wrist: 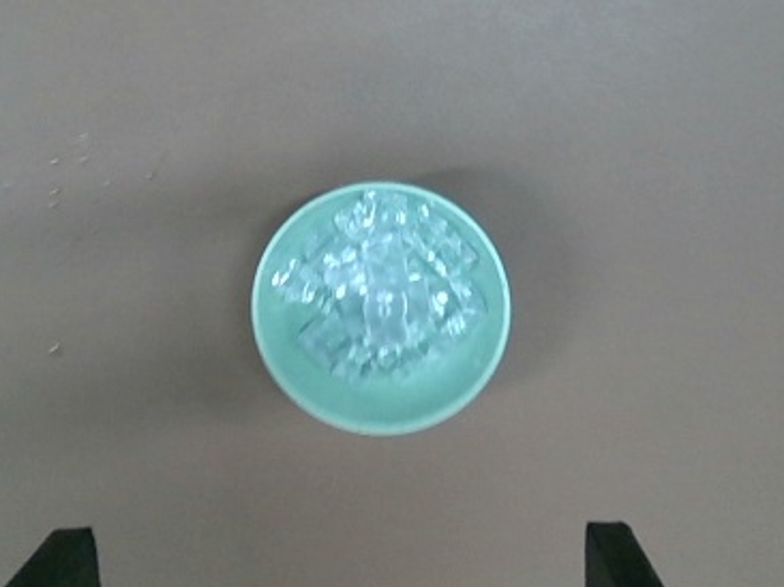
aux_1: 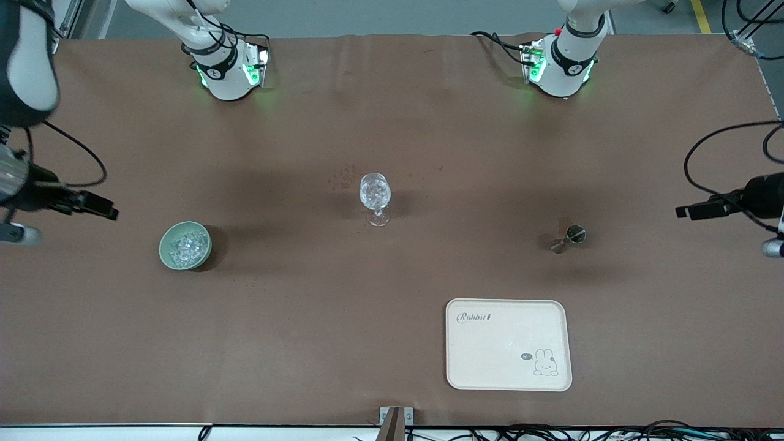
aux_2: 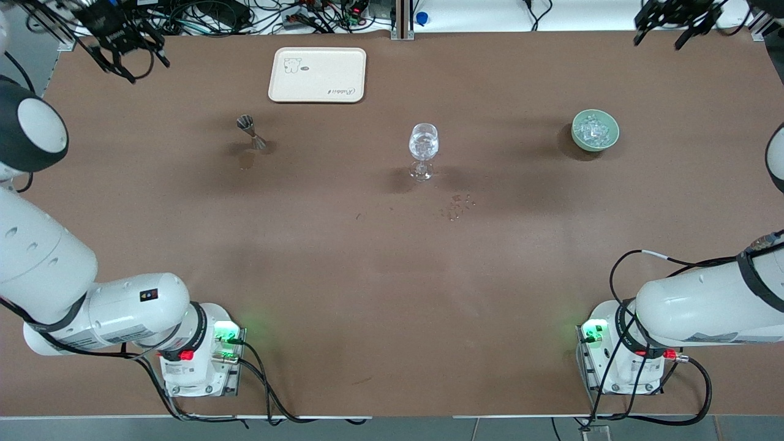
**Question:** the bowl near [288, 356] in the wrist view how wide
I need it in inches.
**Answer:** 5.3 inches

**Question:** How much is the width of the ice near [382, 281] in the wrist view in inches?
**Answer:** 4.2 inches

